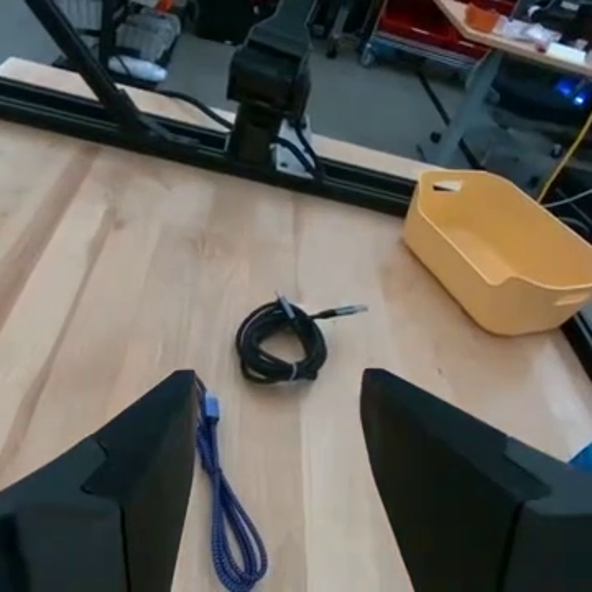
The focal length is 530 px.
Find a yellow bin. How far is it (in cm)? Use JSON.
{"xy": [474, 214], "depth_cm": 62.8}
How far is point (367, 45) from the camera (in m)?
3.955
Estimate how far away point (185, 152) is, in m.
0.618
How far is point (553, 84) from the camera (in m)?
2.885
